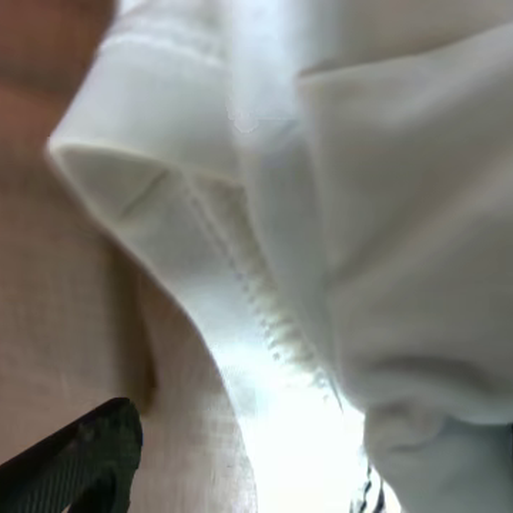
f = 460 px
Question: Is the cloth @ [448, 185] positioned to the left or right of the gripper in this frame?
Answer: Right

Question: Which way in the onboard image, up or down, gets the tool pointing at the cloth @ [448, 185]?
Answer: Up

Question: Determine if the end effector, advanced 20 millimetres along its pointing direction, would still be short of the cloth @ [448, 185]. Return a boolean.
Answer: False

